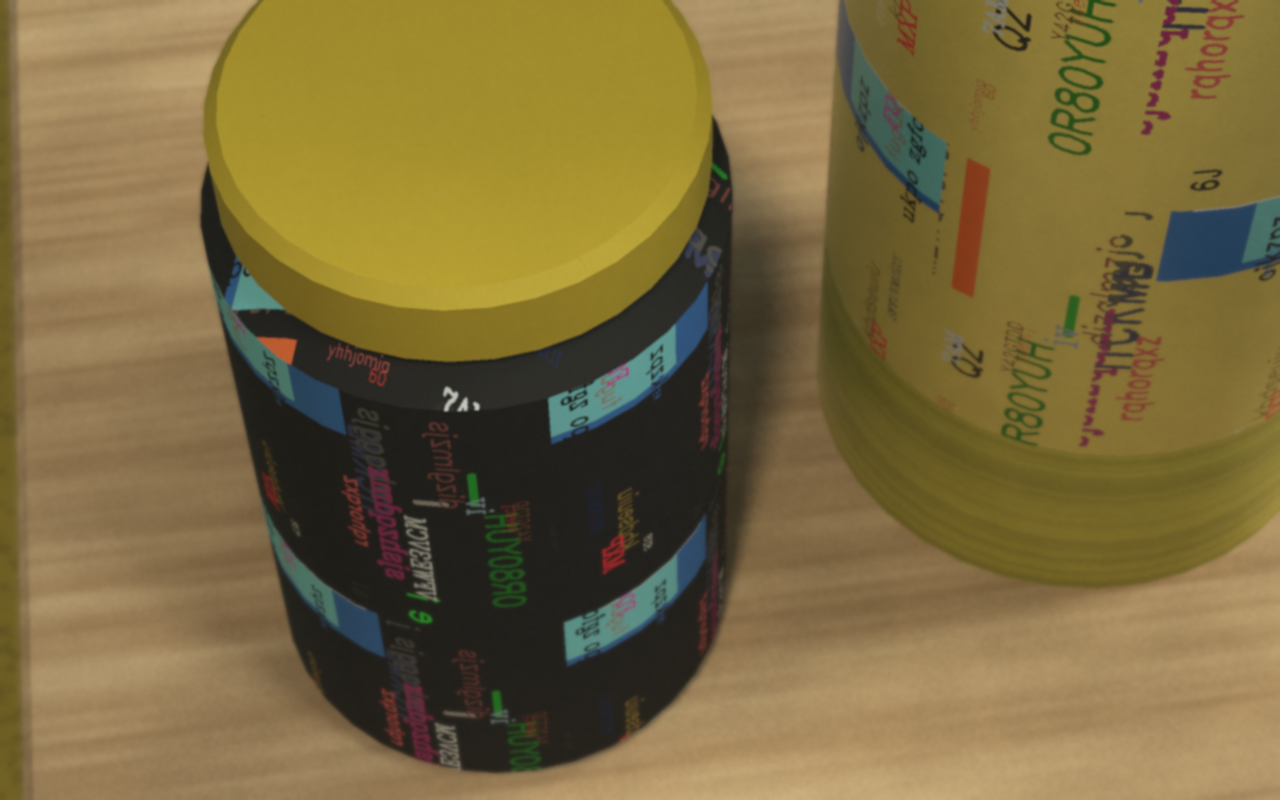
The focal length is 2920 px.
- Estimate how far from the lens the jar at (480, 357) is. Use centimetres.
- Around 37.1cm
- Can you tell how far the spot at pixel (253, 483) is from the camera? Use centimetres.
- Around 49.7cm
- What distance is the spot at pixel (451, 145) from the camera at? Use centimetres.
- Around 37.4cm
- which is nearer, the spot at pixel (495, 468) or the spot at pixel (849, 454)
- The spot at pixel (495, 468)
